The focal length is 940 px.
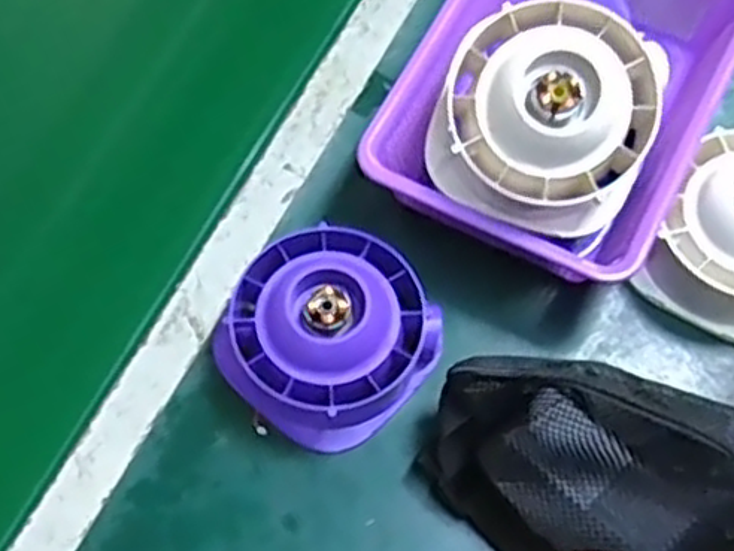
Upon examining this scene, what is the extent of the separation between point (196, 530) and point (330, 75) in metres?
0.365

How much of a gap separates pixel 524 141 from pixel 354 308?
0.146 metres

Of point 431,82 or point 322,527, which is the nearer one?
point 322,527

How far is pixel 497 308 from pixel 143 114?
366mm

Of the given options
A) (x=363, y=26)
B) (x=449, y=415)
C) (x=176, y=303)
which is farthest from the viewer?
(x=363, y=26)

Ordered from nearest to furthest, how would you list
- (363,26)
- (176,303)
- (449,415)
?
(449,415) → (176,303) → (363,26)

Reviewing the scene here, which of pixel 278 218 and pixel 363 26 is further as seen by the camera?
pixel 363 26

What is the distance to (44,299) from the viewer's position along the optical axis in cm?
82.3

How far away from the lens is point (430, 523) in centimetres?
60.7

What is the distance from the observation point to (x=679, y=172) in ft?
2.155

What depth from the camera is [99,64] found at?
0.833 metres

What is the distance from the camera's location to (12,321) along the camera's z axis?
0.811 m

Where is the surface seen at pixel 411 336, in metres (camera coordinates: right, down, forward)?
(0.028, 0.041, 0.619)

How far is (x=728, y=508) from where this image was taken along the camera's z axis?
1.807ft

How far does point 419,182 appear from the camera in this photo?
2.121ft

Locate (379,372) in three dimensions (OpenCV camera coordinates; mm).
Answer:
(7, 64, 606)

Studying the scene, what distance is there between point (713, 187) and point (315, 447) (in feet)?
1.033

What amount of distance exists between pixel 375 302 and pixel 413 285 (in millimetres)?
33

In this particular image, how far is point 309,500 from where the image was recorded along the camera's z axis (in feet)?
1.997

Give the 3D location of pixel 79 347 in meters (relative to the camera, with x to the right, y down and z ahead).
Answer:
(-0.258, 0.064, 0.822)

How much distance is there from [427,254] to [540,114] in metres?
0.148

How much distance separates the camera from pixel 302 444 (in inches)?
24.51
